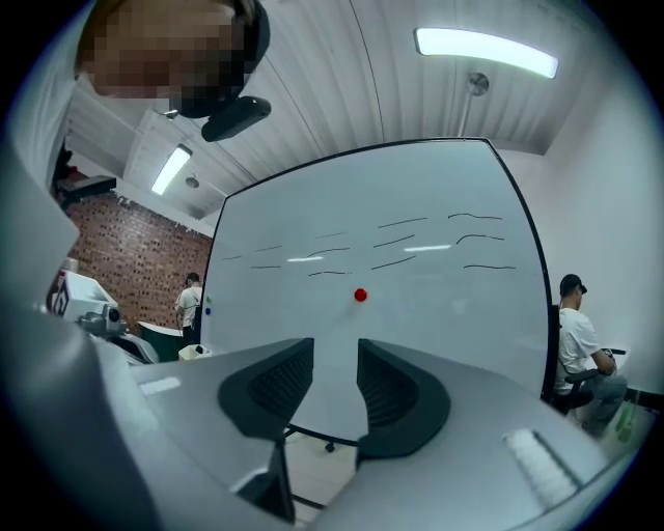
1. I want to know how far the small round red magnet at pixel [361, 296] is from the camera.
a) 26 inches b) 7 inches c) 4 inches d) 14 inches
d
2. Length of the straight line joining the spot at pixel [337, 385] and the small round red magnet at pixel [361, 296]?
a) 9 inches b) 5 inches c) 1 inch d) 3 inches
a
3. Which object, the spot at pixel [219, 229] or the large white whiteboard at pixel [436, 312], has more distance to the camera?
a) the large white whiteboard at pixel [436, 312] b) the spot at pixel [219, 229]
b
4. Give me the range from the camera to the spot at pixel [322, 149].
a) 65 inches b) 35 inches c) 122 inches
a
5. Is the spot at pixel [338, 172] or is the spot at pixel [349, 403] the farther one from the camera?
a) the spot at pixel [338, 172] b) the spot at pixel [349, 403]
a
